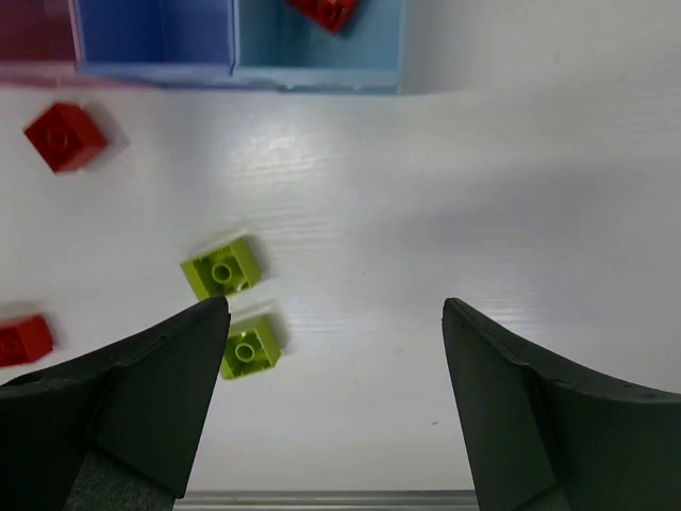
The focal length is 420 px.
Prompt: Does the point at (35, 167) lie farther from the camera than the light-blue bin seen at (320, 54)? Write 1 for yes and 0 for no.
Response: 1

Prompt: How far is the point at (402, 235) from me, looking through this camera?
Response: ~267 mm

Prompt: Say how far the point at (402, 235) is from the light-blue bin seen at (320, 54).
Response: ~119 mm

Prompt: From the camera, how far is the point at (593, 177)?
Response: ~245 mm

Prompt: Where along the depth axis is the point at (597, 94), counting from the camera?
Response: ~234 mm

Prompt: i need the depth for the point at (275, 276)
Response: ~284 mm

Prompt: what's the real distance the point at (35, 167) to the point at (593, 177)
Response: ~362 mm

Prompt: Please give distance of the point at (336, 92) from the point at (275, 276).
Response: ~125 mm

